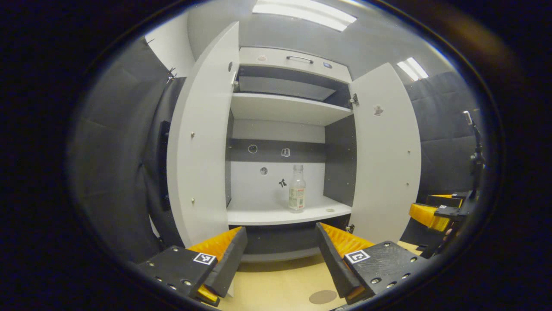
<question>From the camera, how far is the bottle near column 297, row 188? Measure in millimeters.</question>
<answer>496 mm</answer>
<question>Camera distance of the open cabinet near column 289, row 108? Measure in millimeters.</question>
<answer>525 mm</answer>
<question>Tell me the distance between the open cabinet near column 289, row 108 and the bottle near column 297, row 188. Measure in millimeters.</question>
<answer>361 mm</answer>
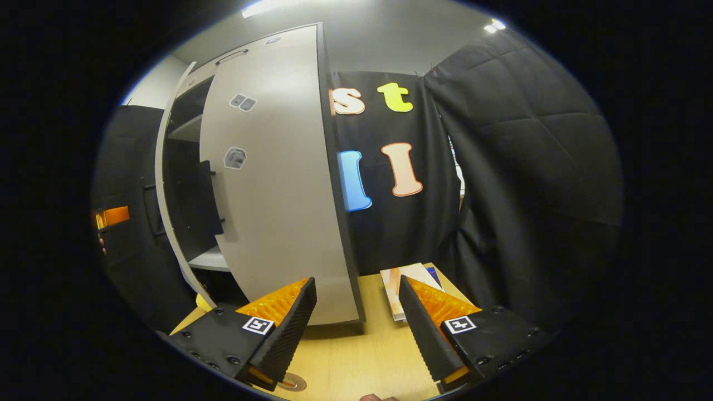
<question>From the camera, how far is the spot at pixel column 226, row 165? Measure in millimeters.</question>
<answer>253 mm</answer>
<question>Camera distance of the spot at pixel column 273, row 117? Measure in millimeters.</question>
<answer>255 mm</answer>
<question>Tell me the distance between the spot at pixel column 384, row 79 and the spot at pixel column 226, row 165. Measure in millimeters.</question>
<answer>1123 mm</answer>
